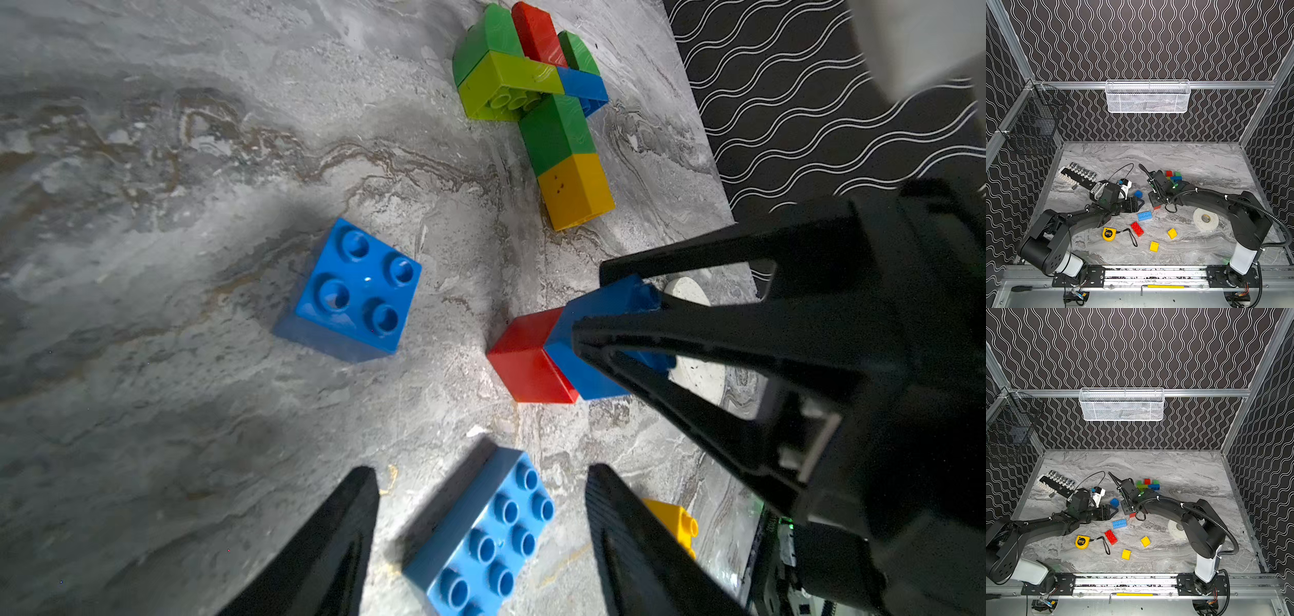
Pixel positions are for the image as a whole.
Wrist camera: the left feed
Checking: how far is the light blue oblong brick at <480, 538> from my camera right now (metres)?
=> It's about 0.132 metres away.
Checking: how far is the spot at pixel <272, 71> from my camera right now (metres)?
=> It's about 0.142 metres away.
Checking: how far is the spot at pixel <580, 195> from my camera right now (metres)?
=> It's about 0.222 metres away.
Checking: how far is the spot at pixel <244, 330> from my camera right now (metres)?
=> It's about 0.117 metres away.
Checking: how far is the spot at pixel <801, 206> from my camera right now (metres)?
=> It's about 0.114 metres away.
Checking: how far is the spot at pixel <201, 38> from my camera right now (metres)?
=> It's about 0.127 metres away.
